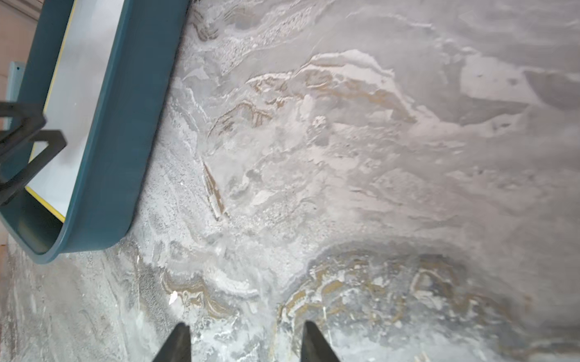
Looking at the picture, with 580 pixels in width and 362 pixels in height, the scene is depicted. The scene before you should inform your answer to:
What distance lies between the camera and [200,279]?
217mm

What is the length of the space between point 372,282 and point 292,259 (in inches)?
1.96

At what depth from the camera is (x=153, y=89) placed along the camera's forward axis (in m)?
0.24

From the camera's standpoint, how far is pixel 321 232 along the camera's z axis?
0.18 m

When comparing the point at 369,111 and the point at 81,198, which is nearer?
the point at 369,111

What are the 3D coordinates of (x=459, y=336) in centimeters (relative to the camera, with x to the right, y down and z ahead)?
(7.7, 6.8, 14.2)

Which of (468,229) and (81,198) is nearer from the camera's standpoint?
(468,229)

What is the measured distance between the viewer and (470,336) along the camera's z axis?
0.14m

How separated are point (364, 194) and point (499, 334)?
0.267 ft

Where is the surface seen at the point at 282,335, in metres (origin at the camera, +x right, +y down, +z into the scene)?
(-0.007, 0.094, 0.179)

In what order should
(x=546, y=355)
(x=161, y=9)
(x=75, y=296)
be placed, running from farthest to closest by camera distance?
1. (x=75, y=296)
2. (x=161, y=9)
3. (x=546, y=355)

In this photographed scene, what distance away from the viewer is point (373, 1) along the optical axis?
0.19 m

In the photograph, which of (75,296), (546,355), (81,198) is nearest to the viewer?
(546,355)

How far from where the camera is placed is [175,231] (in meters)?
0.24

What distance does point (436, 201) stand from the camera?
6.13 inches

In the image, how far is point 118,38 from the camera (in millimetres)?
204

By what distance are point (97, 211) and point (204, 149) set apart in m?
0.11

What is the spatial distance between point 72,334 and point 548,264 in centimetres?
42.2

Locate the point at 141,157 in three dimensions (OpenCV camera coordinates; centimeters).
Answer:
(-14.6, -2.1, 24.9)

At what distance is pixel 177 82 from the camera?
275mm

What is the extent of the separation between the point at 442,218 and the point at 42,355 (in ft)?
1.57

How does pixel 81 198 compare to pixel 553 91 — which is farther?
pixel 81 198

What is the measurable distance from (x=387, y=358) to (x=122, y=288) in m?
0.25
